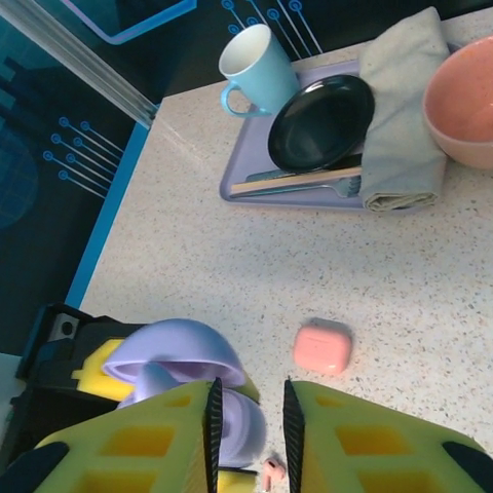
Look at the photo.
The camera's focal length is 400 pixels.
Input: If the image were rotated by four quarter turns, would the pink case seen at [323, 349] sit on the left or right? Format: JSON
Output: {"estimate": "right"}
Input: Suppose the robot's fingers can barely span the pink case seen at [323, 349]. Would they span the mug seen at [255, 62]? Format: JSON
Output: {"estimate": "no"}
